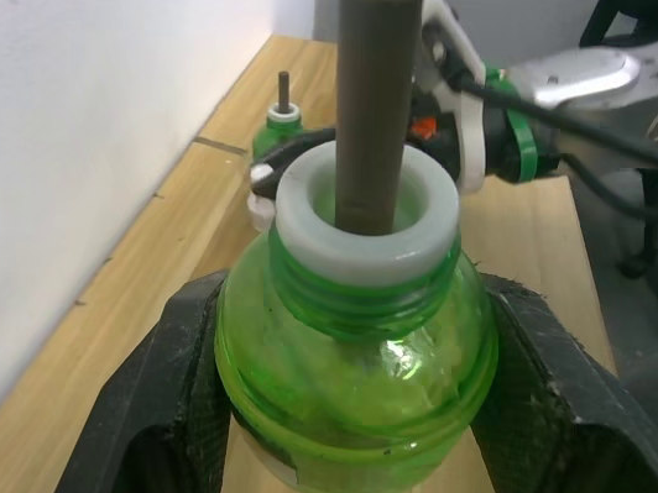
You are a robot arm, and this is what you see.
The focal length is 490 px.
Prompt: Estimate how far from the lens the new bottle at pixel column 355, row 351 is.
A) 6 centimeters
B) 4 centimeters
Response: A

Prompt: Figure out whether the spot at pixel column 226, row 199 or the spot at pixel column 478, row 315 is nearer the camera.
A) the spot at pixel column 478, row 315
B) the spot at pixel column 226, row 199
Response: A

Prompt: how far is the spot at pixel column 478, row 315 from the new bottle at pixel column 355, row 351 in real life
A) 1 centimeter
B) 2 centimeters
Response: B

Prompt: Tell me how far into the scene the spot at pixel column 414, row 475 sits, measured from the camera.
A) 7 centimeters
B) 4 centimeters
Response: A

Prompt: Tell me the distance between the spot at pixel column 450, row 444 and the spot at pixel column 510, row 260.
A) 29 centimeters
B) 61 centimeters
C) 272 centimeters
D) 129 centimeters
Response: A

Prompt: What's the camera depth reading for the spot at pixel column 454, row 156?
A) 24 centimeters
B) 41 centimeters
Response: A

Prompt: Report the point-to-point distance between the spot at pixel column 454, row 156 and the spot at pixel column 414, row 475.
A) 12 centimeters
B) 19 centimeters
Response: B

Prompt: Compute the norm of the vector from the spot at pixel column 226, row 199 to the spot at pixel column 15, row 157.
A) 15 centimeters
B) 25 centimeters
C) 10 centimeters
D) 41 centimeters
Response: A

